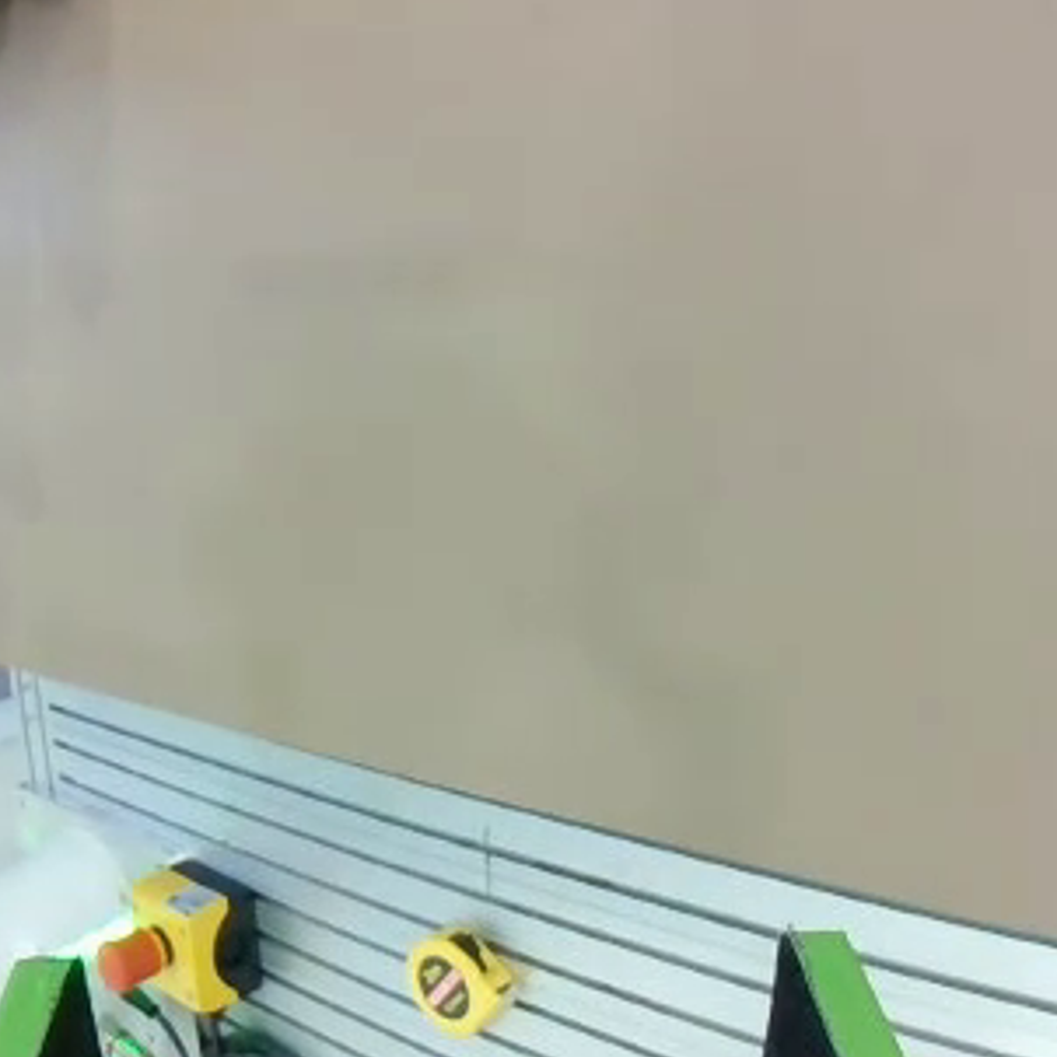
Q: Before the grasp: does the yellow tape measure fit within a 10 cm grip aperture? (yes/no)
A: Yes
